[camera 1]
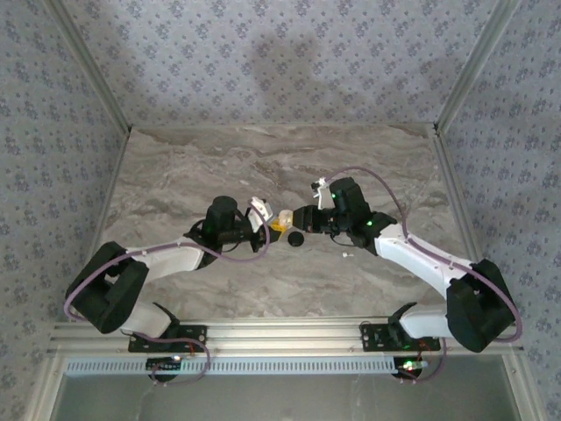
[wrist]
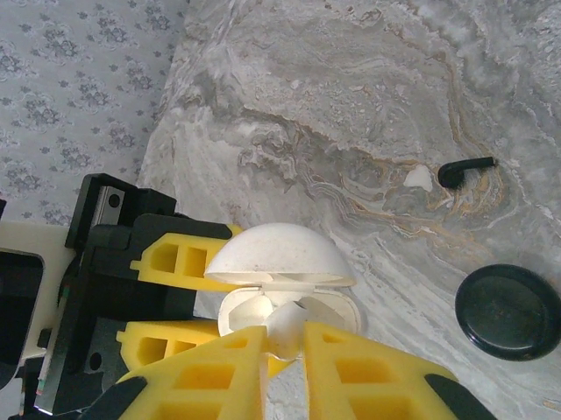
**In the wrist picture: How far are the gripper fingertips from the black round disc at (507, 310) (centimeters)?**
14.1 cm

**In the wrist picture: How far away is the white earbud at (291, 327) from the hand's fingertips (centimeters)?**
0.6 cm

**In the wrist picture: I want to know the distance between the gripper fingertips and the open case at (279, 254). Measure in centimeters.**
2.3 cm

